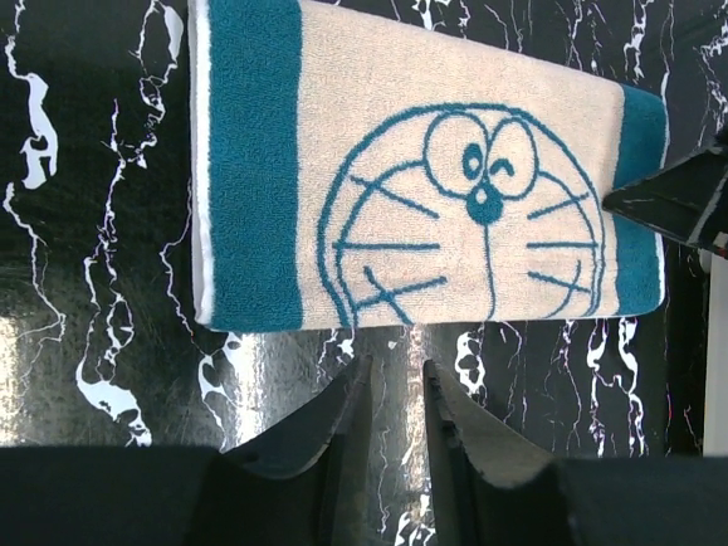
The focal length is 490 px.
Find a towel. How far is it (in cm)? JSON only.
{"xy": [395, 172], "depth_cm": 28.5}
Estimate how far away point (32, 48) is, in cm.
22.2
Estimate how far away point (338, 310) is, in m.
0.27
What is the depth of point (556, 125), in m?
0.34
